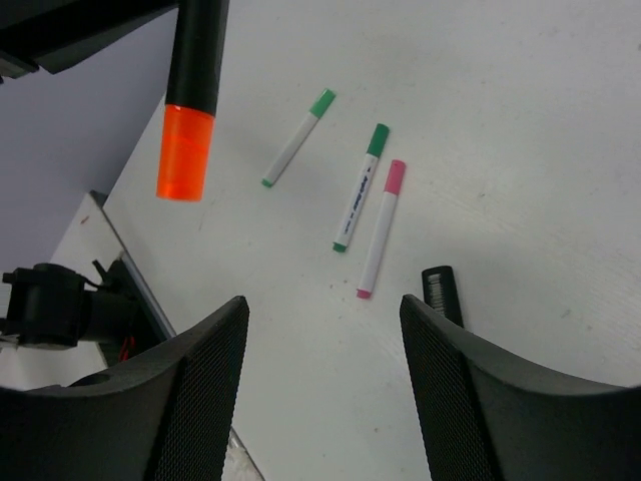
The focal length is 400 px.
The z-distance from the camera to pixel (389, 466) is 11 in.
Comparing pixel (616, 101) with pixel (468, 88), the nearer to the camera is pixel (616, 101).
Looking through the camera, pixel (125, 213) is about 24 in away.
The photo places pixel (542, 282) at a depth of 10 in.
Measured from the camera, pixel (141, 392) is 3 in away.
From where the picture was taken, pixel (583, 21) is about 11 in away.
